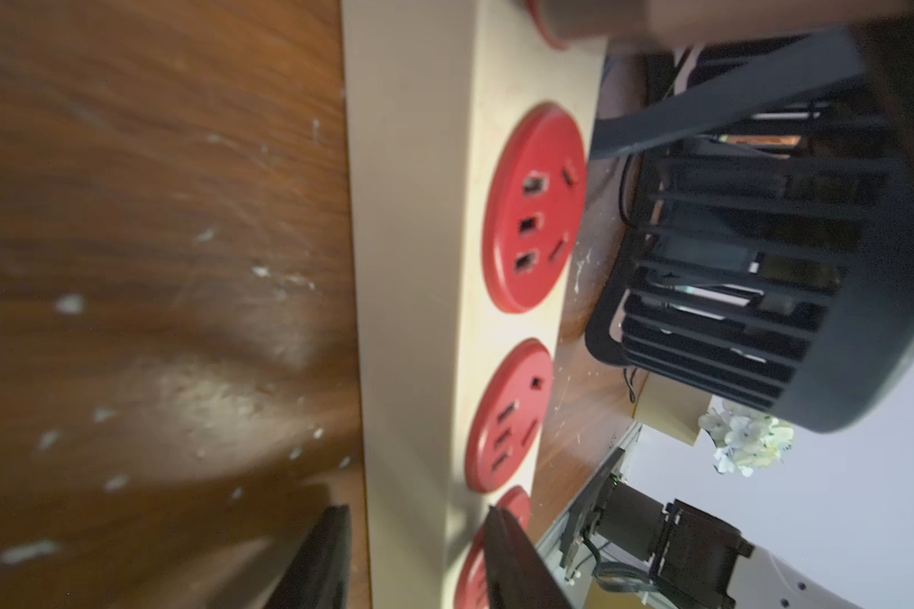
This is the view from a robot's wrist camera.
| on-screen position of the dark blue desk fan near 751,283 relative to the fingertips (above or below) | above |
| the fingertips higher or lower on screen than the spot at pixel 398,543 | higher |
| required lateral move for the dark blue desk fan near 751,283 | right |
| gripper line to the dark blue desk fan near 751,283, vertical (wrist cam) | up 4.0 centimetres |
